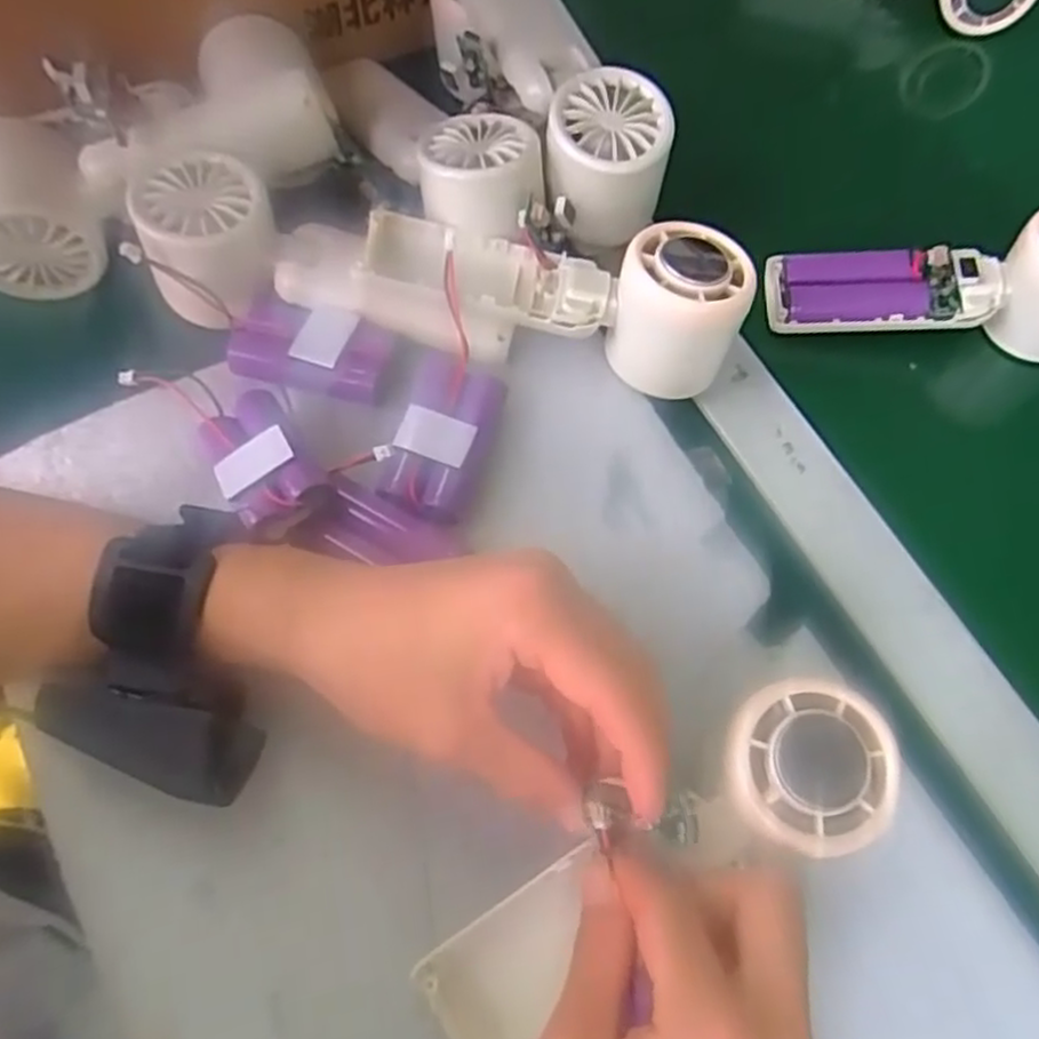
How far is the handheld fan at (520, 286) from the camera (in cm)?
34.8
